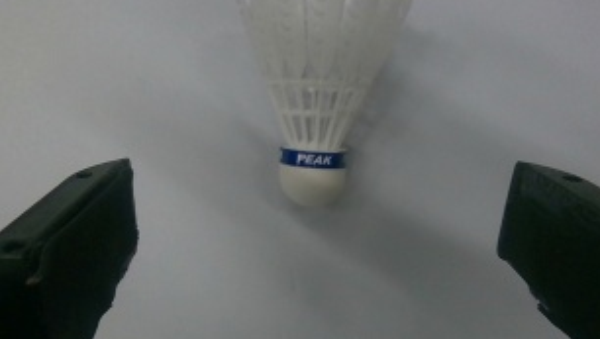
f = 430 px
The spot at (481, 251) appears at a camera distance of 17.7 cm.
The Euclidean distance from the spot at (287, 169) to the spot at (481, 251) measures 8.7 cm.
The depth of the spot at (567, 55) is 18.4 cm.
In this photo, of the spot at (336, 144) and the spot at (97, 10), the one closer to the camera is the spot at (336, 144).
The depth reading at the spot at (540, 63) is 18.4 cm.
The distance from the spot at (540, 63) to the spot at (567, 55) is 1.2 cm.
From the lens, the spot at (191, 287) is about 17.7 cm away.
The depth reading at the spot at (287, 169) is 15.6 cm.
